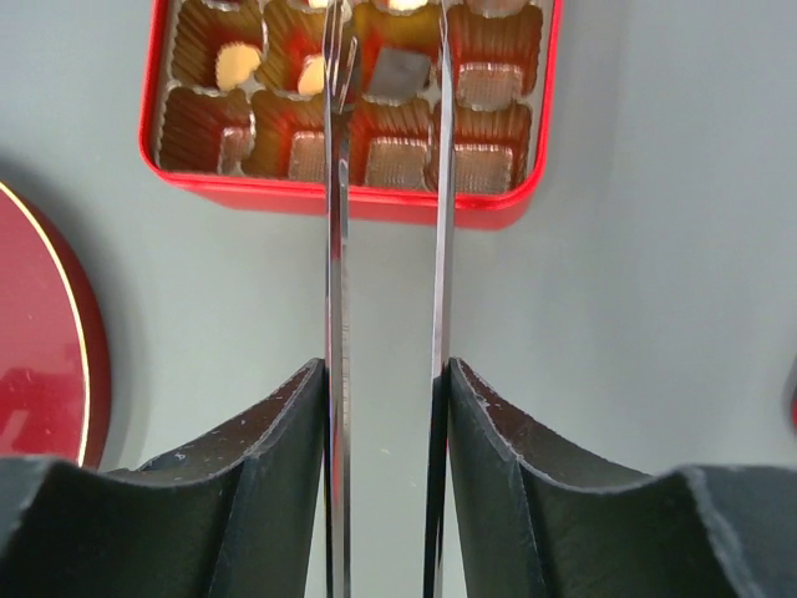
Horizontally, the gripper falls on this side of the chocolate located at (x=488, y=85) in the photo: left
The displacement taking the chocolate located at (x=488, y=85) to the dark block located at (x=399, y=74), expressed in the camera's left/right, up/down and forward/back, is 46 millimeters to the left, 4 millimeters up and 4 millimeters back.
